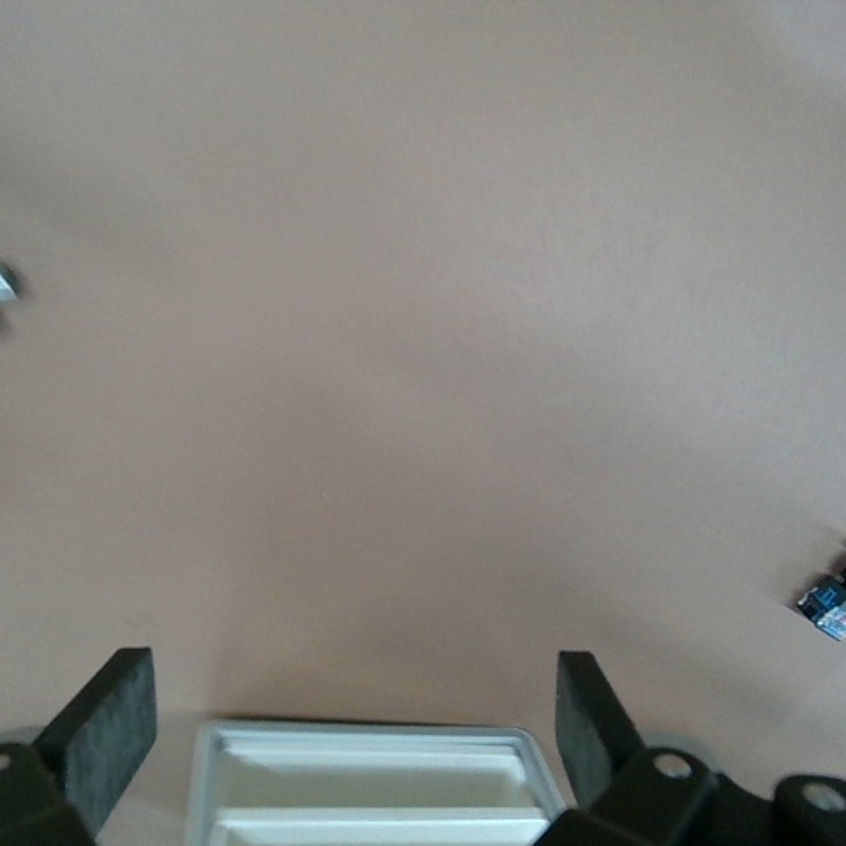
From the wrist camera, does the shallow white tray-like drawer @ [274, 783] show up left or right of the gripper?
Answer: left
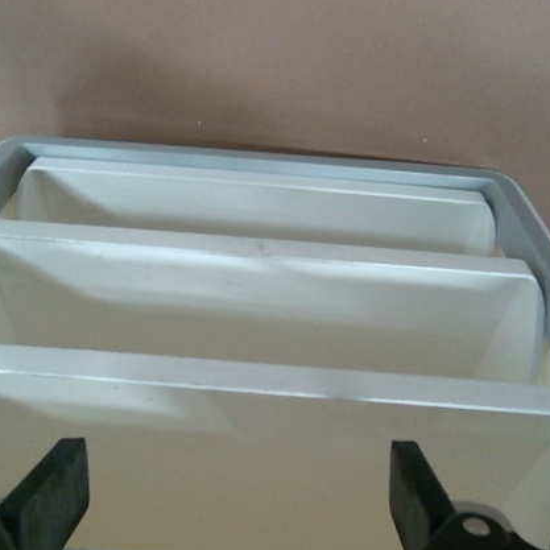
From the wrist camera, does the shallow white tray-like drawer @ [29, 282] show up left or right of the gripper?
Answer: left
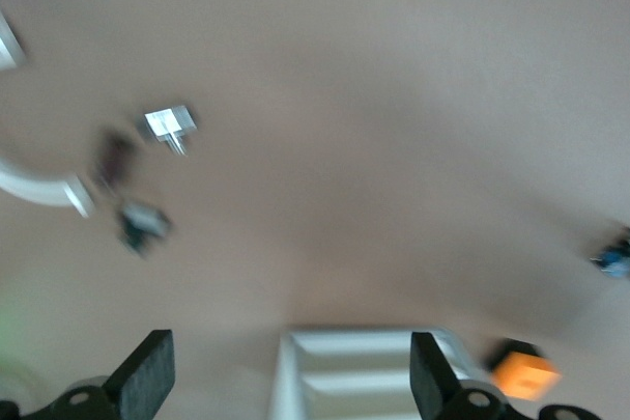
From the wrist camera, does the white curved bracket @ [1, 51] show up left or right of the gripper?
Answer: left
